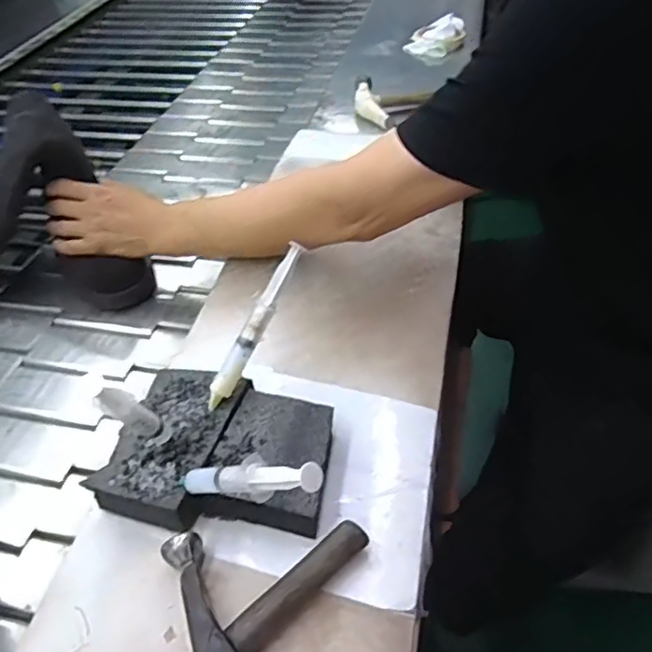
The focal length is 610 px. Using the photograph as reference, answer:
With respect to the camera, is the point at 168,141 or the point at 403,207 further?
the point at 168,141

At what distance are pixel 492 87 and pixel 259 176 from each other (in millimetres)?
355

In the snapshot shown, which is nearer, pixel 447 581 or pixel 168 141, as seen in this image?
pixel 447 581

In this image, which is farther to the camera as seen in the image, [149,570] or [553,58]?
[553,58]

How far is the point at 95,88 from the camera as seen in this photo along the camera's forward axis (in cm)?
125.8

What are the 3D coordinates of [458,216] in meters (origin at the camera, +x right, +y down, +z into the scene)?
(0.158, -0.131, 0.726)

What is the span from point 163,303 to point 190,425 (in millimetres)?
284

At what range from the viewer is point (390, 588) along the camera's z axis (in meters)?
0.414

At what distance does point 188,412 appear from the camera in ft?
1.613

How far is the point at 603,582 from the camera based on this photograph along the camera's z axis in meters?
0.986

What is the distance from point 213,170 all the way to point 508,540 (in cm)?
72.3

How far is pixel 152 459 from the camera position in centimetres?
46.0

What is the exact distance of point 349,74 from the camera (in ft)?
3.604

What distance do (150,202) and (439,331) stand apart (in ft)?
1.127

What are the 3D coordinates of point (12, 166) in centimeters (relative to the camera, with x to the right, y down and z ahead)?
(-36.6, -18.6, 70.8)

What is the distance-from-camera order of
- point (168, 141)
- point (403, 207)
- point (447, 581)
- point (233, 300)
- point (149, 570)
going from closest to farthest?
point (149, 570) → point (403, 207) → point (233, 300) → point (447, 581) → point (168, 141)

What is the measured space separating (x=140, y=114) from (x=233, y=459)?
0.860 metres

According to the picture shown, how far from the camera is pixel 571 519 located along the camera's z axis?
2.929 feet

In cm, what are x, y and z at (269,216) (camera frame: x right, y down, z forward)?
(-5.7, -11.0, 60.8)

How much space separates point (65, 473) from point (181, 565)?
0.690 ft

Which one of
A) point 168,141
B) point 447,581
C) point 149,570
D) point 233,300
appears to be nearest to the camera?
point 149,570

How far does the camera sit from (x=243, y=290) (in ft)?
2.083

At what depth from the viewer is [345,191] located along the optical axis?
554 mm
